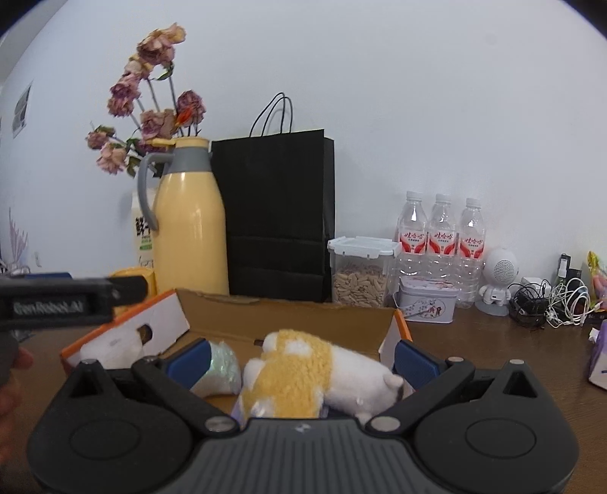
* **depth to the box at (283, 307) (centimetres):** 37
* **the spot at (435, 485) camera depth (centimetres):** 4
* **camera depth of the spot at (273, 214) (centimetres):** 52
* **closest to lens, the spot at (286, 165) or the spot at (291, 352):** spot at (291, 352)
